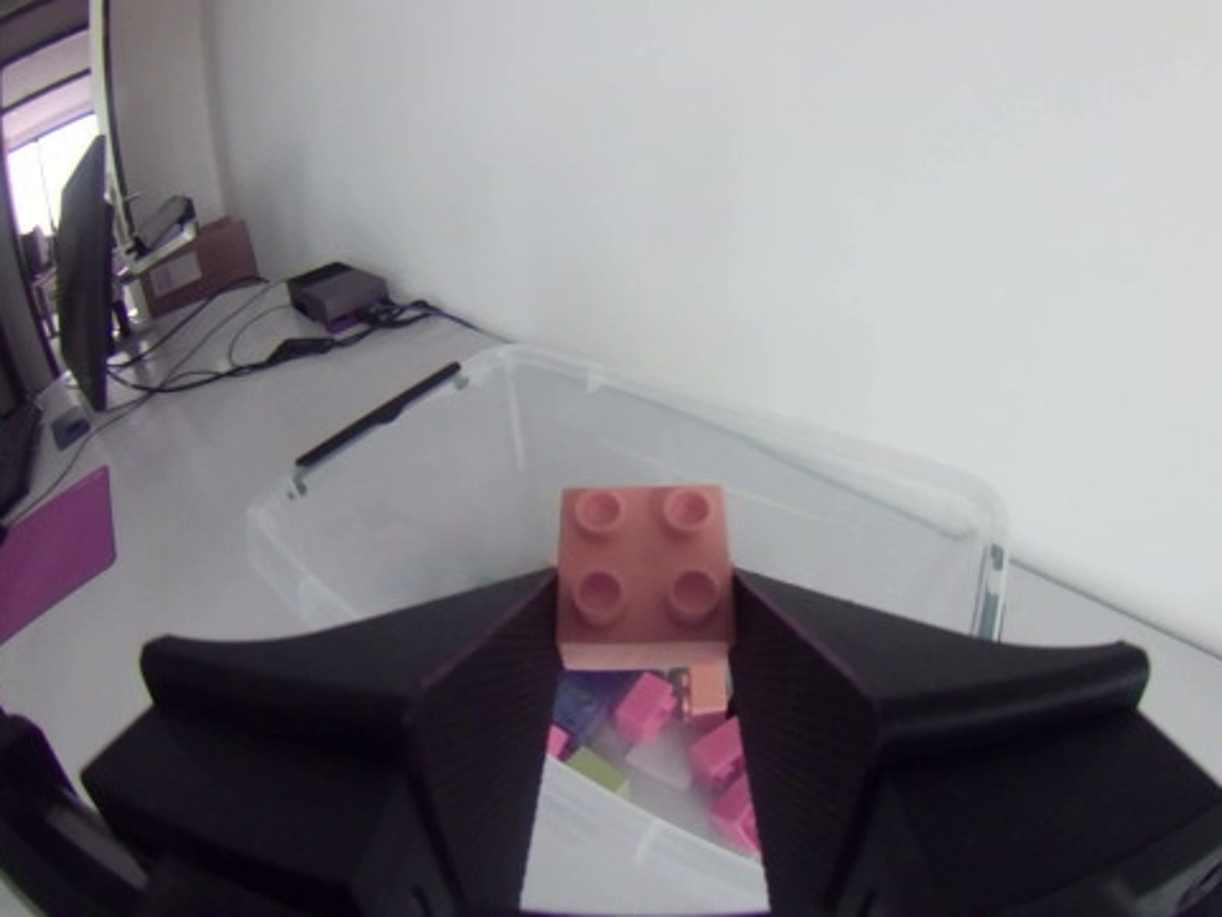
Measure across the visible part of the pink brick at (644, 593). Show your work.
Physical size ≈ 3.5 cm
Edge pixels: (641, 487), (647, 668)
Apparent size = sqrt((647 - 641)^2 + (668 - 487)^2) = 181 px
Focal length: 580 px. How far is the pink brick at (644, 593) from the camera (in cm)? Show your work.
Distance from the camera = focal length * physical size / apparent size = 580 * 3.5 / 181 = 11.2 cm
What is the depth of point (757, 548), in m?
0.289
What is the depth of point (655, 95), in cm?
45.3
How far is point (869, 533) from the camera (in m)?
0.251
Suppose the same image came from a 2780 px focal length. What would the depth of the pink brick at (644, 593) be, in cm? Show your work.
Distance from the camera = focal length * physical size / apparent size = 2780 * 3.5 / 181 = 53.8 cm
